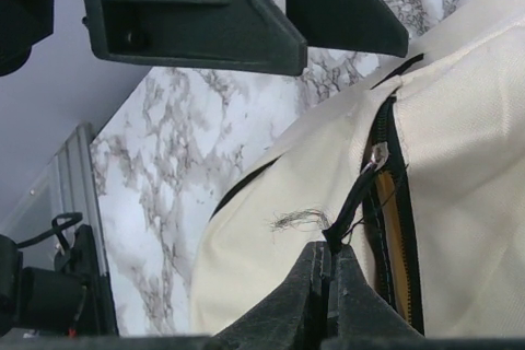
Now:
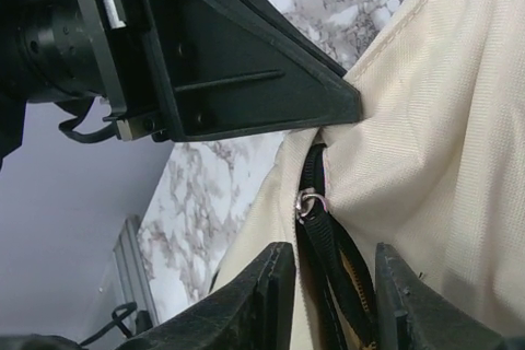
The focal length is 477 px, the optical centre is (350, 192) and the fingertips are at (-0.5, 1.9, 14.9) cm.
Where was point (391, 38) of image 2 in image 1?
[494, 34]
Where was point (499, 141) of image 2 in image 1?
out of view
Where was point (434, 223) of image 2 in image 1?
[503, 204]
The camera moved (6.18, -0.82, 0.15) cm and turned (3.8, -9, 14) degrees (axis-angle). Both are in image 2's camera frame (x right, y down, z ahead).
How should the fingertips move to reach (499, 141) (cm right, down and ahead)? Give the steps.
Same point in image 1: out of view, so can't triangulate
Depth by eye ≈ 15.2 cm
Right of the camera = (x - centre x) × depth / focal length = (499 - 350) × 15.2 / 477 = 4.7 cm
Down from the camera = (y - centre y) × depth / focal length = (141 - 192) × 15.2 / 477 = -1.6 cm
Offset = (right, down, depth) - fingertips = (4.7, -1.6, 15.2) - (-0.5, 1.9, 14.9) = (5.2, -3.5, 0.3) cm
Between the fingers? no
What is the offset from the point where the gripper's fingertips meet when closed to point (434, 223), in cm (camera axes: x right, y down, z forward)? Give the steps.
Same point in image 1: (503, 204)
Lens distortion: small
Corrected for the turn = (503, 204) rotated by (-3.8, 9, -14) degrees = (593, 188)
Parallax in x = 593 - 434 = 159 px
Pixels from centre = 593 - 350 = 243 px
Depth = (focal length × move right - pixels from centre × move ahead) / parallax = (477 × 6.18 - 243 × 0.15) / 159 = (2947.86 - 36.45) / 159 = 2911.41 / 159 = 18.3 cm
Right of the camera = (x - centre x) × depth / focal length = (434 - 350) × 18.3 / 477 = 3.2 cm
Down from the camera = (y - centre y) × depth / focal length = (223 - 192) × 18.3 / 477 = 1.2 cm
Offset = (right, down, depth) - fingertips = (3.2, 1.2, 18.3) - (-0.5, 1.9, 14.9) = (3.7, -0.7, 3.4) cm
Between the fingers? no
